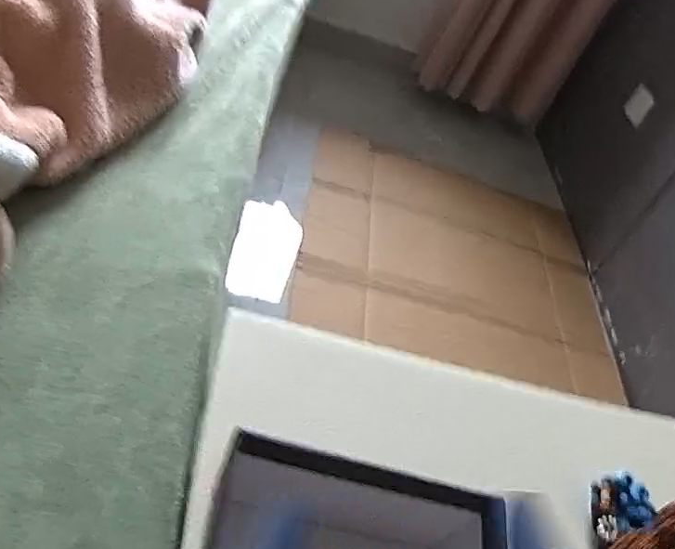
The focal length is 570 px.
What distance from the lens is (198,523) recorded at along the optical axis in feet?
0.697

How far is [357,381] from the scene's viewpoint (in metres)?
0.290

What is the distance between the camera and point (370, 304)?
0.989 m

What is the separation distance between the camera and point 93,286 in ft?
0.910

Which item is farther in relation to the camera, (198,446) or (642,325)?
(642,325)

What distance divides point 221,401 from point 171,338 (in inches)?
1.71

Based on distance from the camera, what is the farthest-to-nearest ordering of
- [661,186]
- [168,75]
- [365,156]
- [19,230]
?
[365,156] > [661,186] > [168,75] > [19,230]

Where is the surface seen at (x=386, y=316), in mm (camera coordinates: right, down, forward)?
(84, 72, 979)

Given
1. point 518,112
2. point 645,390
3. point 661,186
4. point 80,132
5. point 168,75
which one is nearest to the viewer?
point 80,132

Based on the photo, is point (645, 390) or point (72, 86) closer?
point (72, 86)

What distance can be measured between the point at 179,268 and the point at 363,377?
0.382 ft

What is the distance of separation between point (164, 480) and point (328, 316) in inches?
28.26

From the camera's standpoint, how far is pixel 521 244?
1.277m

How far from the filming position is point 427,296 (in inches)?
41.23

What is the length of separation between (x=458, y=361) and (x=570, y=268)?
0.501 m

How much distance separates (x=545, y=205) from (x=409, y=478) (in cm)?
138.4

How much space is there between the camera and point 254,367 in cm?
27.5

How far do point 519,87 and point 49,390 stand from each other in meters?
1.654

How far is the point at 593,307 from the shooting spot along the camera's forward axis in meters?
1.199

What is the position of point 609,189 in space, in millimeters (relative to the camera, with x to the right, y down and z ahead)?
(660, -226, 1288)

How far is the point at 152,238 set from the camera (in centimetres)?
31.4

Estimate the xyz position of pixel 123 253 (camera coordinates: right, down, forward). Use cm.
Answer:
(-11.7, -1.4, 29.9)

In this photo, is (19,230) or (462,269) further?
(462,269)
